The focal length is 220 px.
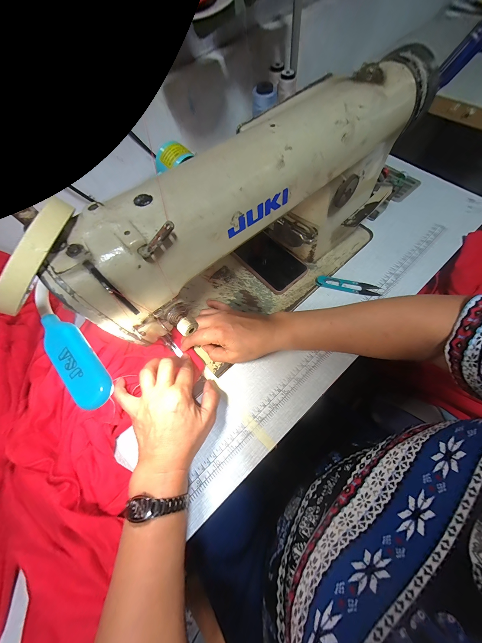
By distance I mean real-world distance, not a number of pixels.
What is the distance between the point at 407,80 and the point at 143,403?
480 millimetres

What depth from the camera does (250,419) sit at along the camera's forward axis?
29.8 centimetres

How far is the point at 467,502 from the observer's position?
17.0 centimetres

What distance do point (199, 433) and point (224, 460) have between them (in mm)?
58

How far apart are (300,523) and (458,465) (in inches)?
8.13

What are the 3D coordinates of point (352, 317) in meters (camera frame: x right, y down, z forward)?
(0.134, -0.005, 0.264)

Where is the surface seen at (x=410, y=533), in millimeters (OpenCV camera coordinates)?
(138, 173, 179)

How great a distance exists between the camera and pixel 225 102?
465 mm

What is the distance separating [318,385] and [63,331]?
294 millimetres

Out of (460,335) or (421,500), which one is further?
(460,335)

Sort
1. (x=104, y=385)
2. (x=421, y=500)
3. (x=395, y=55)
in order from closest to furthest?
(x=104, y=385) → (x=421, y=500) → (x=395, y=55)

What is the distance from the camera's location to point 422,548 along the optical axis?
0.555ft

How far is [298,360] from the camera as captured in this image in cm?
32.7

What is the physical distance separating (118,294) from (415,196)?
1.866 ft

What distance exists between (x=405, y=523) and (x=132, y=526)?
240mm

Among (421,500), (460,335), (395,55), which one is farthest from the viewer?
(395,55)

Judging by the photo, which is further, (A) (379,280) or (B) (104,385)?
(A) (379,280)

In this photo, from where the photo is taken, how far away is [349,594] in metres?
0.158

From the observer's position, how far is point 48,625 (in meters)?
0.206

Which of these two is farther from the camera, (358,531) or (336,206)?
(336,206)

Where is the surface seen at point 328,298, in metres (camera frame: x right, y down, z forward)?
(0.146, -0.039, 0.364)

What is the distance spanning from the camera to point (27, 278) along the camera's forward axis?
133mm

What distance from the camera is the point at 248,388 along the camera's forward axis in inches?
12.36
